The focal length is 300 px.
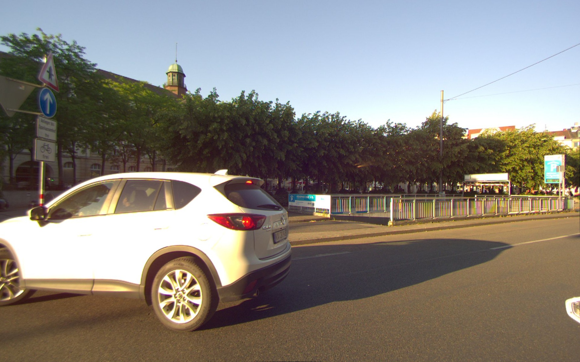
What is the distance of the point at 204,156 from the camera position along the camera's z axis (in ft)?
58.3

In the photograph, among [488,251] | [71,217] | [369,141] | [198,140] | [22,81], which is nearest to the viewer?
[71,217]

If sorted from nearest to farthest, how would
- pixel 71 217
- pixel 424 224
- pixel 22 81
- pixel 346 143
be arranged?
pixel 71 217
pixel 22 81
pixel 424 224
pixel 346 143

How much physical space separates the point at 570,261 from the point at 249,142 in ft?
52.2

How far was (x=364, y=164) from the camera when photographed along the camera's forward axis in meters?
25.8

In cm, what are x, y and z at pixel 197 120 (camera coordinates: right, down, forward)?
(-563, -356, 1762)

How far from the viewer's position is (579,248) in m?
7.62

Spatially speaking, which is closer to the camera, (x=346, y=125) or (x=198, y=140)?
(x=198, y=140)

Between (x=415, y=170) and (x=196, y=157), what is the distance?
20551 mm

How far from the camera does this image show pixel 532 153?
104ft

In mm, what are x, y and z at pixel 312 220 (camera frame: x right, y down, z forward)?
(984, 1693, 14257)

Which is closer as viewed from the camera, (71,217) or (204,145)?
(71,217)

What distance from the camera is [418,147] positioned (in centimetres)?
2903

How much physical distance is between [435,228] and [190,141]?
42.6ft

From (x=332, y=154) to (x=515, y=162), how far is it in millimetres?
21406

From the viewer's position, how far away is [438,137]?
2935 cm

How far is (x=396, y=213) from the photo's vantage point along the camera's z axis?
12.3 metres

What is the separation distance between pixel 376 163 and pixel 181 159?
55.4 feet

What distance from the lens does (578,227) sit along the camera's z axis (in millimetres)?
11856

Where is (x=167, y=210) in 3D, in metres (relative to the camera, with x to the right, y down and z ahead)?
(-1.35, 0.29, 3.23)

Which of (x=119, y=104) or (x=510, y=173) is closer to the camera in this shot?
(x=119, y=104)

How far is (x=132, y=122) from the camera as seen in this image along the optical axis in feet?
89.5

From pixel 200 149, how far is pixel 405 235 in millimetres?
12845
